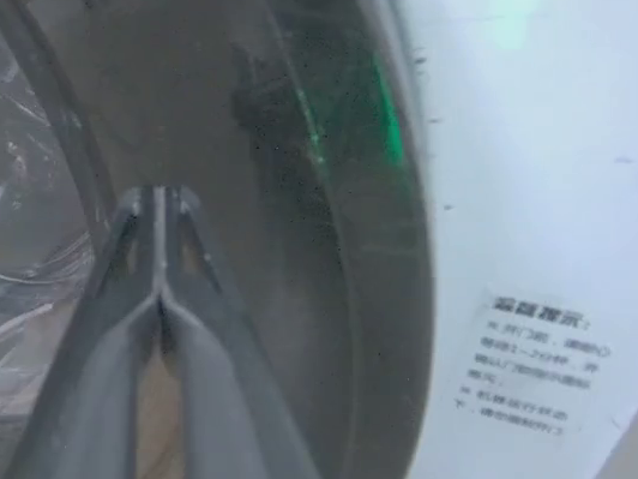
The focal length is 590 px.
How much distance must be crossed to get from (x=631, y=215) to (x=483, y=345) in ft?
0.171

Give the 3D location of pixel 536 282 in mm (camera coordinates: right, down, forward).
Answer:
(52, 10, 167)

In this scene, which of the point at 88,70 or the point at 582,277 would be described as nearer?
the point at 88,70

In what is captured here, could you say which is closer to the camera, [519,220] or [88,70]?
[88,70]

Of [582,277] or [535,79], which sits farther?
[582,277]

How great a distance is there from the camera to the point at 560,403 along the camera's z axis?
0.190m

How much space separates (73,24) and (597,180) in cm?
12.2

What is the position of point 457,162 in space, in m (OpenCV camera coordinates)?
(0.032, -0.019, 0.151)

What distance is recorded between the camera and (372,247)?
0.142 m

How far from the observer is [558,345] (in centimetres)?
17.8

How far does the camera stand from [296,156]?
0.132m

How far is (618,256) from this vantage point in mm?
159

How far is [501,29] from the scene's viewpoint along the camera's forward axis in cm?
13.1

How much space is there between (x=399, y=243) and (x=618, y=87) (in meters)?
0.053

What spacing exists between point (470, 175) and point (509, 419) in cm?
8.3

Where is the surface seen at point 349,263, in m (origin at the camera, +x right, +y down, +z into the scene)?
(0.006, 0.005, 0.144)

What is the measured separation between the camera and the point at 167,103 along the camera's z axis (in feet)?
0.426

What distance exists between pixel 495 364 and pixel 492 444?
3.4 cm

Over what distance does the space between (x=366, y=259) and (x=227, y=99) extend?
4.9 cm

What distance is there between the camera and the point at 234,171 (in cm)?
13.6

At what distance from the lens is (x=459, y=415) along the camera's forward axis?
201 mm
